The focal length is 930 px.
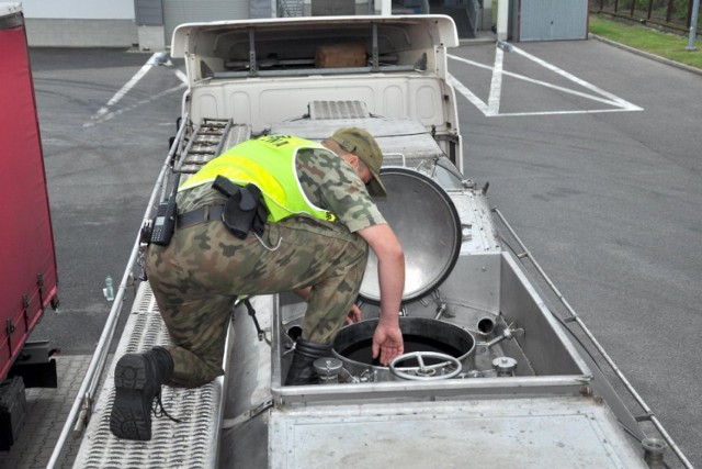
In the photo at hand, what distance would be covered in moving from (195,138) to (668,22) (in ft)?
80.6

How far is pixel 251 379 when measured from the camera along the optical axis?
14.6ft

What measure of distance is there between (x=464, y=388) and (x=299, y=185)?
4.22 ft

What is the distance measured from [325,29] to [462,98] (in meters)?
9.15

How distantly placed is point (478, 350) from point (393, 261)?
3.96 feet

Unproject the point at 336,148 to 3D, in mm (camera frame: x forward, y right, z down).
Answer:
(4617, -73, -423)

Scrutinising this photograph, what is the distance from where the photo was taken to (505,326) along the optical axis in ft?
17.1

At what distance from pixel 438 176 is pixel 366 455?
154 inches

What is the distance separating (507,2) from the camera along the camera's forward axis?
86.2 feet

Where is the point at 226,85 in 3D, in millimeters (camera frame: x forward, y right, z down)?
(8812, -1176, -1409)

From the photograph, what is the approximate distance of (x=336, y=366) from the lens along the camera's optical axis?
163 inches

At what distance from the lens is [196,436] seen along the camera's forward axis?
3689mm

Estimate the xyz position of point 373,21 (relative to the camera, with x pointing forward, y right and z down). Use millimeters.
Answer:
(9047, 218, -2063)

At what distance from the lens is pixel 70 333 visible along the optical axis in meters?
8.03

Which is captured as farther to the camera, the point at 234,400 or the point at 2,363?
the point at 2,363

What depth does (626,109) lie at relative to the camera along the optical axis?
17.5 m

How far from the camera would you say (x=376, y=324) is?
4.93m

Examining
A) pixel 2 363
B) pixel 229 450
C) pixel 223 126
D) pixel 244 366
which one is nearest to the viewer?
pixel 229 450

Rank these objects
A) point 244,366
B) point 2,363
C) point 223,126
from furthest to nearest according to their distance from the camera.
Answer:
point 223,126 > point 2,363 > point 244,366

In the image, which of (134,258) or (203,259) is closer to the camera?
(203,259)

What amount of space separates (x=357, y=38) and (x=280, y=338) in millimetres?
6699

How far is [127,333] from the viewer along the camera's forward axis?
4543 mm

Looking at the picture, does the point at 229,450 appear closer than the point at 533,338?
Yes
